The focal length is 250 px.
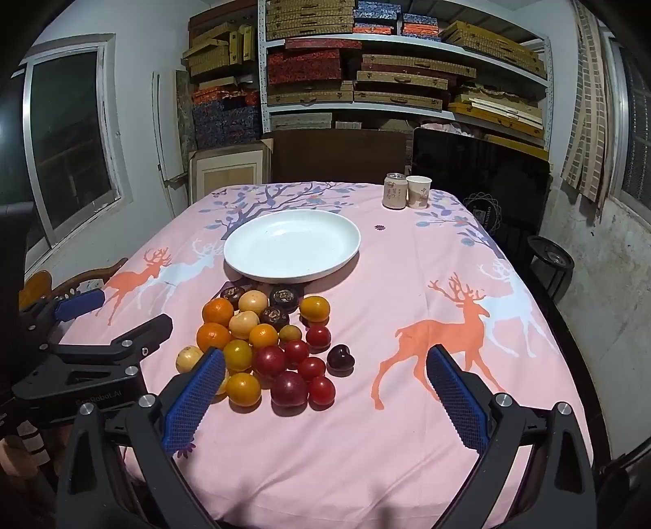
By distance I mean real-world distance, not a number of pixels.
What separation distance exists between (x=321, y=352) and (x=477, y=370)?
201mm

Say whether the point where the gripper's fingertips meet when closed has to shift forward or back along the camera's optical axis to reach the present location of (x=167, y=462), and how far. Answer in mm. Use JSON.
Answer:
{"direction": "back", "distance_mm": 88}

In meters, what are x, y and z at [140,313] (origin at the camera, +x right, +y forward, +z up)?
(-0.326, 0.345, -0.063)

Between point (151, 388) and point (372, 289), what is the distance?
1.153ft

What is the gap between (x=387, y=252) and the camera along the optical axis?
0.479 meters

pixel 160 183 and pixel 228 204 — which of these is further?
pixel 160 183

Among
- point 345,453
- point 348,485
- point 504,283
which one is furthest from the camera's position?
point 504,283

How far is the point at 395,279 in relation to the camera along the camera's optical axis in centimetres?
40.7

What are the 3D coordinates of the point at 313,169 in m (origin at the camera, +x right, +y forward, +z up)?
(-0.092, 1.466, 0.673)

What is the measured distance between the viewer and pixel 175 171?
1.431m

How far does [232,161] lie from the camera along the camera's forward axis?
144.2cm

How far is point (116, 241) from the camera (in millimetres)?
1065

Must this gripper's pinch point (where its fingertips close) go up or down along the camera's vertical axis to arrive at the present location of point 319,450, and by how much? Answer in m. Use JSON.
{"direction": "down", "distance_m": 0.129}

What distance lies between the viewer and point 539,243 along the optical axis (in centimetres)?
111.6

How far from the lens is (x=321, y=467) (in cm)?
18.3

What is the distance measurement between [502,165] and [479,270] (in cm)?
124.2

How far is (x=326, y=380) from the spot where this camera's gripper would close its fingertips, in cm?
13.2

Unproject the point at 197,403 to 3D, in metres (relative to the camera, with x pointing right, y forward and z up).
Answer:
(-0.051, 0.079, -0.049)

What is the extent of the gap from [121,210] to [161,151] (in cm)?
49.0

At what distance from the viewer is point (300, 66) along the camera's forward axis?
102.9 centimetres

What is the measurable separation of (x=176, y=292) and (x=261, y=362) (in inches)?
9.49

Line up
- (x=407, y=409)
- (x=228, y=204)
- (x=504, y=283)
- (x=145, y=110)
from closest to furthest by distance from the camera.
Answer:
(x=407, y=409), (x=504, y=283), (x=228, y=204), (x=145, y=110)

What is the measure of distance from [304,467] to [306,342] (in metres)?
0.161

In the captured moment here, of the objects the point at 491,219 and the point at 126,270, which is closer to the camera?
the point at 126,270

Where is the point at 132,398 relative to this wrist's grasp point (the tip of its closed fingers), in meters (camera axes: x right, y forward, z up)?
(-0.094, -0.048, -0.021)

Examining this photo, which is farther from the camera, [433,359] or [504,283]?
[504,283]

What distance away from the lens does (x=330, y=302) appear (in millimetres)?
374
